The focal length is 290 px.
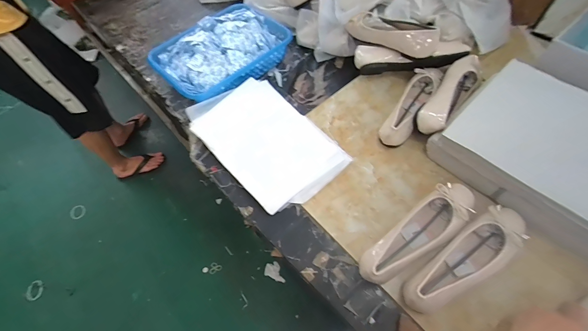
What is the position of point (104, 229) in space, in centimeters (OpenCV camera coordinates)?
(-90.6, 30.6, 136.7)

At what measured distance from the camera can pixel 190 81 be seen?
27.46 inches

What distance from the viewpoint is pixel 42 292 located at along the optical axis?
1.231m

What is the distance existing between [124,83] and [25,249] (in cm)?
113.9

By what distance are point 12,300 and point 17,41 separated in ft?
3.611

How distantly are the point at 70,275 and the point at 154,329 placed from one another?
491 mm

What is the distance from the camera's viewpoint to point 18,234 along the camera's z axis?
52.62 inches

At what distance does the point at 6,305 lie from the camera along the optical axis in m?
1.215

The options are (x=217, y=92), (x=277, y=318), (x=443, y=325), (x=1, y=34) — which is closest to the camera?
(x=443, y=325)

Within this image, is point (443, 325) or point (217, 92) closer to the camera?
point (443, 325)

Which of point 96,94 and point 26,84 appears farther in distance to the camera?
point 96,94

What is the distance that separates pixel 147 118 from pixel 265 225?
1.432 m

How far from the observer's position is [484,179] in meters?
0.511

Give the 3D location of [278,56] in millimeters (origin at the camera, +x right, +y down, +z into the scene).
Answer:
(-41, -291, 765)

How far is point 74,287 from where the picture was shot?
1.233 m

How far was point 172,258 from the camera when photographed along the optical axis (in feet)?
4.159

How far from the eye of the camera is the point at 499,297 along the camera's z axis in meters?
0.468

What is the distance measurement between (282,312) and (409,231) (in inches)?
31.27

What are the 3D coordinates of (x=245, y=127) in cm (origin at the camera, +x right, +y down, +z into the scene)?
(-11.3, -8.8, 66.5)

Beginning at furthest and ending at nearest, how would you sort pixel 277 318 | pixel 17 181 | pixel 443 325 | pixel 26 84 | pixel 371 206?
pixel 17 181
pixel 277 318
pixel 26 84
pixel 371 206
pixel 443 325

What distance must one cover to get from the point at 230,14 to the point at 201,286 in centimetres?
101.8

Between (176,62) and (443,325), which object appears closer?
(443,325)

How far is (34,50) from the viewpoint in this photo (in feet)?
2.826
